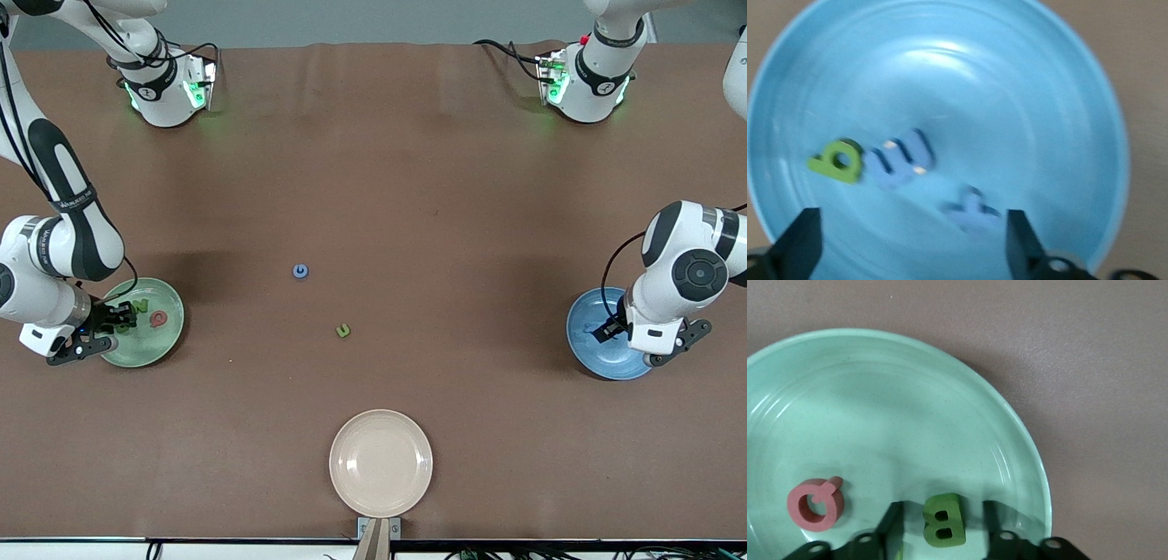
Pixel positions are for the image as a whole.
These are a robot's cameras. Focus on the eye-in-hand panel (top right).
I need to line up with the blue plate near <1024, 68>. How far sideways, in cm?
5.7 to the right

Along the gripper's pointing direction, how far is the fingertip plane from the blue plate near <1024, 68>, in cm? Leave out the unit.
3.0

